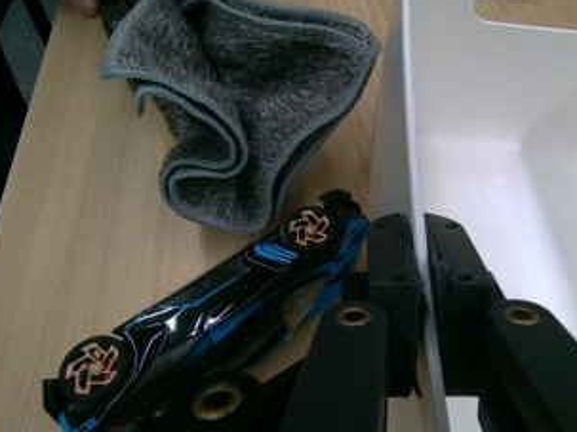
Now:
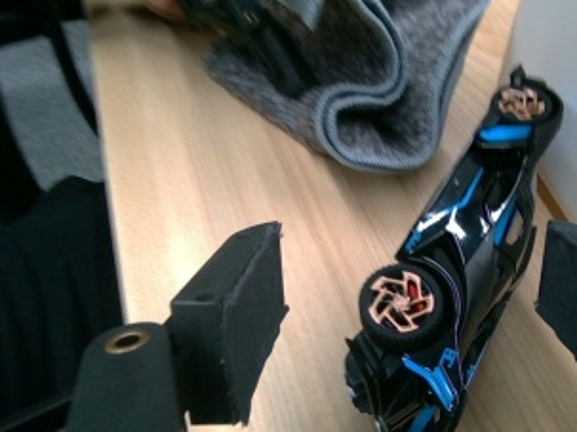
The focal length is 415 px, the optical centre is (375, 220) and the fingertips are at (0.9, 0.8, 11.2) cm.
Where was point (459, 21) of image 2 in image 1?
[316, 117]
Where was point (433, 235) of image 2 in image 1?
[151, 323]
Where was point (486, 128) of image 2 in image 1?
[262, 243]
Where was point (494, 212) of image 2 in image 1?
[212, 319]
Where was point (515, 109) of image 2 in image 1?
[303, 230]
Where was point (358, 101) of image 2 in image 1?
[195, 174]
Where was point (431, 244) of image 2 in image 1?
[145, 330]
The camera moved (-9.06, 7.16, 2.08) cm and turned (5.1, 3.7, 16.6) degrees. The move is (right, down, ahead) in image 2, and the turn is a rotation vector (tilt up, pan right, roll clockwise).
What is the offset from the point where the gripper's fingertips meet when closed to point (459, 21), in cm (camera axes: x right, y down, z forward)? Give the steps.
Same point in image 1: (316, 117)
Lens distortion: small
Without the rotation = (316, 117) rotated by (-5.1, -3.7, -16.6) degrees = (268, 179)
Parallax in x = 268 - 459 = -191 px
Pixels from centre = 268 - 375 = -107 px
Depth = (focal length * move right - pixels from centre * move ahead) / parallax = (415 * (-9.06) - (-107) * 2.08) / (-191) = (-3759.9 - (-222.56)) / (-191) = -3537.34 / (-191) = 18.5 cm
Right of the camera = (x - centre x) * depth / focal length = (459 - 375) * 18.5 / 415 = 3.7 cm
Down from the camera = (y - centre y) * depth / focal length = (21 - 220) * 18.5 / 415 = -8.9 cm
From the fingertips = (right, down, depth) - fingertips = (3.7, -8.9, 18.5) - (0.9, 0.8, 11.2) = (2.8, -9.7, 7.3) cm
Between the fingers? no
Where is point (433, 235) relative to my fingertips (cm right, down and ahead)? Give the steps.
Same point in image 1: (151, 323)
Lens distortion: small
Without the rotation = (151, 323) rotated by (-5.1, -3.7, -16.6) degrees = (155, 436)
Parallax in x = 155 - 433 = -278 px
Pixels from centre = 155 - 375 = -220 px
Depth = (focal length * move right - pixels from centre * move ahead) / parallax = (415 * (-9.06) - (-220) * 2.08) / (-278) = (-3759.9 - (-457.6)) / (-278) = -3302.3 / (-278) = 11.9 cm
Right of the camera = (x - centre x) * depth / focal length = (433 - 375) * 11.9 / 415 = 1.7 cm
Down from the camera = (y - centre y) * depth / focal length = (235 - 220) * 11.9 / 415 = 0.4 cm
From the fingertips = (right, down, depth) - fingertips = (1.7, 0.4, 11.9) - (0.9, 0.8, 11.2) = (0.8, -0.4, 0.7) cm
Between the fingers? maybe
